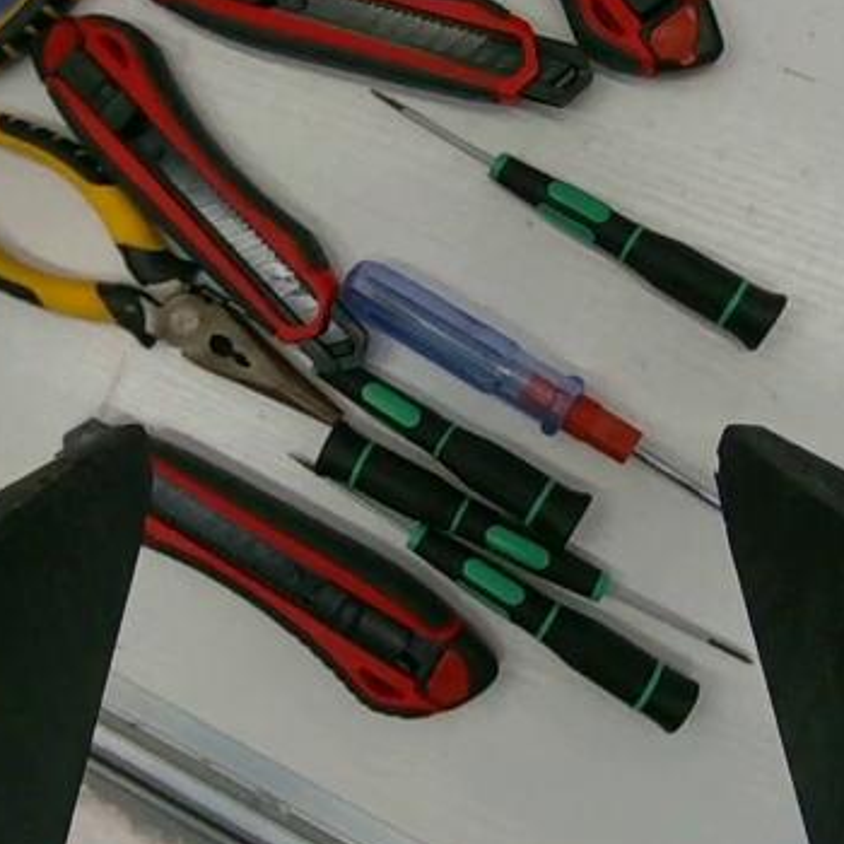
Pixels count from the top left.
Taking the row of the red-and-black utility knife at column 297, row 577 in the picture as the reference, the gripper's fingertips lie above it.
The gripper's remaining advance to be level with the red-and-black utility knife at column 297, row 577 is 5 cm.
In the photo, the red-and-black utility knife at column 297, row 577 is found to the left of the gripper.
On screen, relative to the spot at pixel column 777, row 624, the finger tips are higher.
